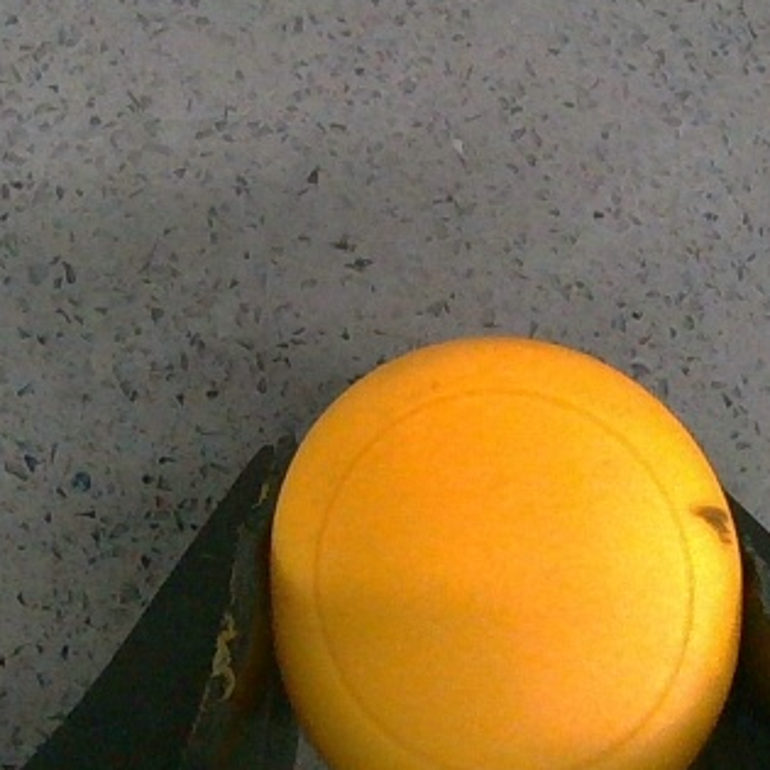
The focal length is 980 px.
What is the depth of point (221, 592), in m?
0.074
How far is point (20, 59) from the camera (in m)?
0.171
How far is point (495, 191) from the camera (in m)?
0.181
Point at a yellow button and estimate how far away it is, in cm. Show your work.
Pixel: (509, 563)
Edge pixels: (275, 585), (739, 585)
Span in the image = 739 - 275 = 464 px
Physical span: about 3.6 cm
Depth = focal length * physical span / span in the image = 980 * 3.6 / 464 = 7.6 cm
